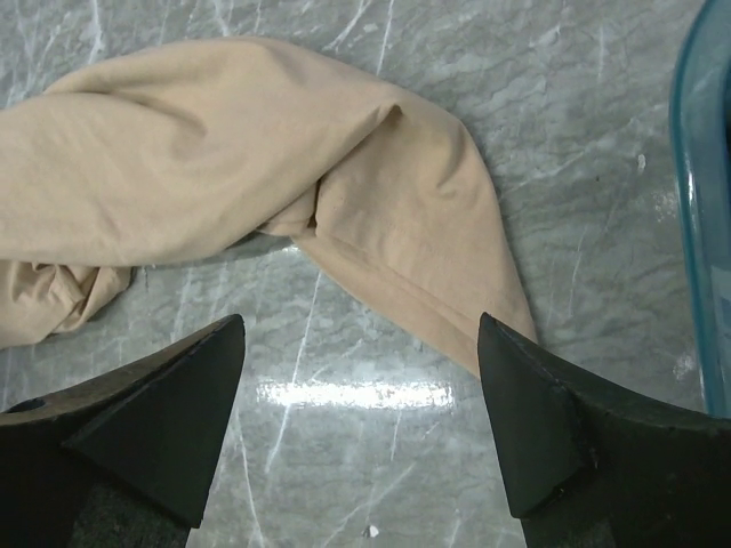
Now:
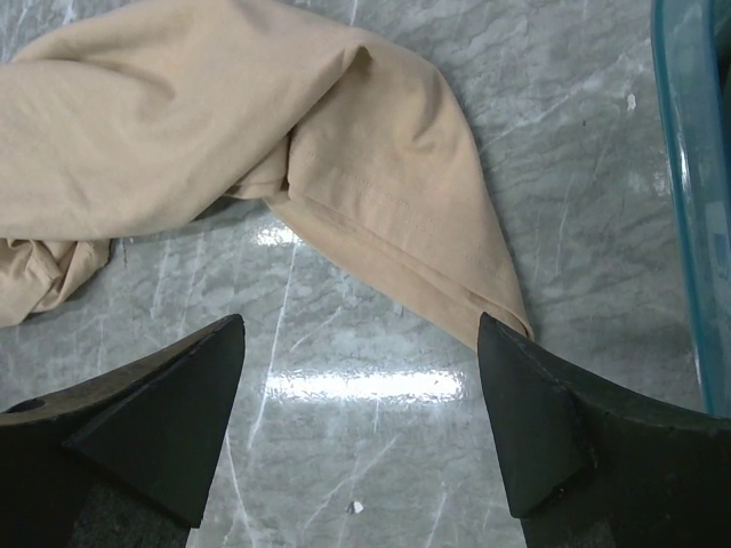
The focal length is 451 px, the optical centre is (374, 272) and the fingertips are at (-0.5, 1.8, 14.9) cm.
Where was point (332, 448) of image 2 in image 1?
[350, 474]
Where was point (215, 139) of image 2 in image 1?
[249, 181]
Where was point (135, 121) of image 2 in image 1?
[168, 158]
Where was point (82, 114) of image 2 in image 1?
[113, 147]
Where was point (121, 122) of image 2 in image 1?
[153, 157]
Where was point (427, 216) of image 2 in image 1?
[448, 258]
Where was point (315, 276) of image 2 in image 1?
[337, 309]
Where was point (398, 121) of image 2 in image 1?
[423, 170]
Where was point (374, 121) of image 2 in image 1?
[399, 168]
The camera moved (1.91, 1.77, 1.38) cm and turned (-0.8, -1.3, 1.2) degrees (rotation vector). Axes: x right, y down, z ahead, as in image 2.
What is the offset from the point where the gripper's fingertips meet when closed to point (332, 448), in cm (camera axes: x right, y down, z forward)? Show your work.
Same point in image 1: (350, 474)
Lens distortion: small
Without the rotation = (350, 474) rotated by (0.8, 1.3, -1.2) degrees = (365, 467)
Parallax in x = 365 − 332 = 33 px
Pixels from centre = 365 − 374 = -9 px
Depth = (focal length × move right − pixels from centre × move ahead) / parallax = (451 × 1.91 − (-9) × 1.38) / 33 = (861.41 − (-12.42)) / 33 = 873.83 / 33 = 26.5 cm
Right of the camera = (x − centre x) × depth / focal length = (332 − 374) × 26.5 / 451 = -2.5 cm
Down from the camera = (y − centre y) × depth / focal length = (448 − 272) × 26.5 / 451 = 10.3 cm
Offset = (right, down, depth) − fingertips = (-2.5, 10.3, 26.5) − (-0.5, 1.8, 14.9) = (-2.0, 8.5, 11.6) cm
Between the fingers? no
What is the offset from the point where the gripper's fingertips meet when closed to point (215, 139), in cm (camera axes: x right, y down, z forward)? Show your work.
Same point in image 1: (249, 181)
Lens distortion: small
Without the rotation = (249, 181) rotated by (0.8, 1.3, -1.2) degrees = (258, 178)
Parallax in x = 258 − 215 = 43 px
Pixels from centre = 258 − 374 = -116 px
Depth = (focal length × move right − pixels from centre × move ahead) / parallax = (451 × 1.91 − (-116) × 1.38) / 43 = (861.41 − (-160.08)) / 43 = 1021.49 / 43 = 23.8 cm
Right of the camera = (x − centre x) × depth / focal length = (215 − 374) × 23.8 / 451 = -8.4 cm
Down from the camera = (y − centre y) × depth / focal length = (139 − 272) × 23.8 / 451 = -7.0 cm
Offset = (right, down, depth) − fingertips = (-8.4, -7.0, 23.8) − (-0.5, 1.8, 14.9) = (-7.9, -8.8, 8.9) cm
Between the fingers? no
